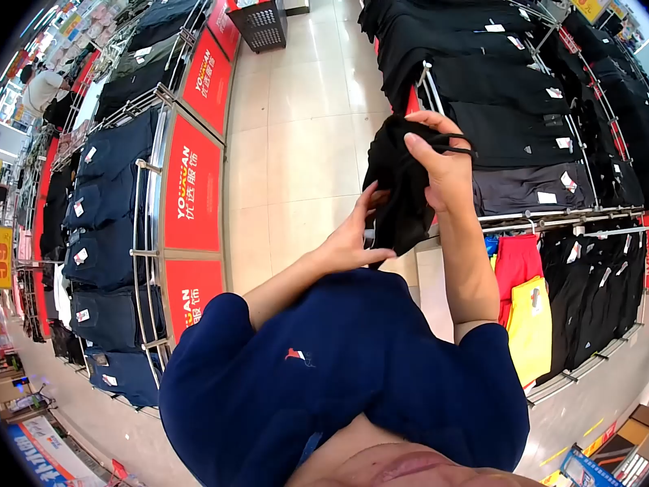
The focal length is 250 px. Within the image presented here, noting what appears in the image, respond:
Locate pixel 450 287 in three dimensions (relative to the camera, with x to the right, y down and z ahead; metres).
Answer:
(0.199, 0.071, 0.356)

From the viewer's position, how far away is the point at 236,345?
254mm

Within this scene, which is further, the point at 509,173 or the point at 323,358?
the point at 509,173

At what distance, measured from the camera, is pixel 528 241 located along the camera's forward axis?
1.778ft

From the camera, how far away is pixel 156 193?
2.885ft

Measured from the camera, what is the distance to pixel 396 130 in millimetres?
258

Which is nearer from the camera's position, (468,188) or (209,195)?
(468,188)

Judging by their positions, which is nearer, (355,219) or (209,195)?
(355,219)

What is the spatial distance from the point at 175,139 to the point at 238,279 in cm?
93.2

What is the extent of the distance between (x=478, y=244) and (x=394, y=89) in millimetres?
960

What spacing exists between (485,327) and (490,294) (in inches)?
2.17

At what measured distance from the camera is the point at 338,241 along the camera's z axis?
1.282ft

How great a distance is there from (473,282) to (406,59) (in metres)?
0.91

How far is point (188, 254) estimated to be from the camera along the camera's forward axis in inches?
42.58

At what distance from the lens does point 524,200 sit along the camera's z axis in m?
0.65

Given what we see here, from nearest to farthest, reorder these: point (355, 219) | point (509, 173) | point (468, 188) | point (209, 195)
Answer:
point (468, 188)
point (355, 219)
point (509, 173)
point (209, 195)

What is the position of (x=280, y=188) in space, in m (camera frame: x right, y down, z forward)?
(-0.279, -0.341, 1.517)

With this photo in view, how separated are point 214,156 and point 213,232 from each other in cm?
45.8

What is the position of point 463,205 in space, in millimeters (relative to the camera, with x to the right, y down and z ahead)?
(167, -46, 265)

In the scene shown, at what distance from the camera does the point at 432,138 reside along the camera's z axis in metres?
0.24

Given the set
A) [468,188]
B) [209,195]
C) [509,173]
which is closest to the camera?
[468,188]

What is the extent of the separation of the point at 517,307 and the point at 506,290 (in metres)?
0.07

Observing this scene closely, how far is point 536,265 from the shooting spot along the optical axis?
56.7 cm
